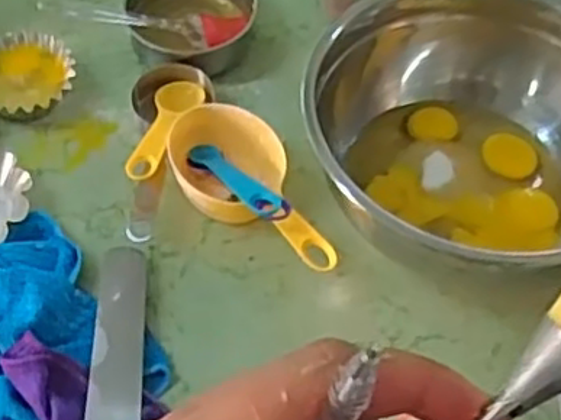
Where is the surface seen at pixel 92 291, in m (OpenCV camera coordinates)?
(-0.141, 0.061, 0.631)

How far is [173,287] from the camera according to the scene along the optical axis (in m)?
0.639

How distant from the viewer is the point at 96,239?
2.163 ft

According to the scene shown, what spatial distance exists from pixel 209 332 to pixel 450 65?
0.258 metres

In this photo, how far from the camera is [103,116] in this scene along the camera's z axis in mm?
722

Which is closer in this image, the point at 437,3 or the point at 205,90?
the point at 437,3

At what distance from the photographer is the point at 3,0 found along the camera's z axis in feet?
2.624

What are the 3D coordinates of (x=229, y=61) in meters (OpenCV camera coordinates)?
(-0.046, -0.133, 0.769)

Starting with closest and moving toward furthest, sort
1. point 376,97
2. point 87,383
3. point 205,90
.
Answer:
point 87,383 < point 376,97 < point 205,90

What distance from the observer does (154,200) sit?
668 mm

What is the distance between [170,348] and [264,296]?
83 millimetres

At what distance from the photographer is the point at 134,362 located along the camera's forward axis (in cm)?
58.8

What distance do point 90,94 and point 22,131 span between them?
7.2 cm

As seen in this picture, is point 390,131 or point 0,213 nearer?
point 0,213

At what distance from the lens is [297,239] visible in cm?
61.8

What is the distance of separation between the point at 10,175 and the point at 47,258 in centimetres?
9.5

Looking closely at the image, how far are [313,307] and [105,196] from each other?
19.2 centimetres

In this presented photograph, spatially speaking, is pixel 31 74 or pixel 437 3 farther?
pixel 31 74

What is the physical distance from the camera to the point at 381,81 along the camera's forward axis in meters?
0.638

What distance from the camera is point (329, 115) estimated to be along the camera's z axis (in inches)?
25.50

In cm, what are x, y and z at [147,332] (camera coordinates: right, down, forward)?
(-9.6, 8.8, 60.6)

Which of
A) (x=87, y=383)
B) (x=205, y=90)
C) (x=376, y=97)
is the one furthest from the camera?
(x=205, y=90)

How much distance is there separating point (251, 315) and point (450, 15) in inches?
10.08
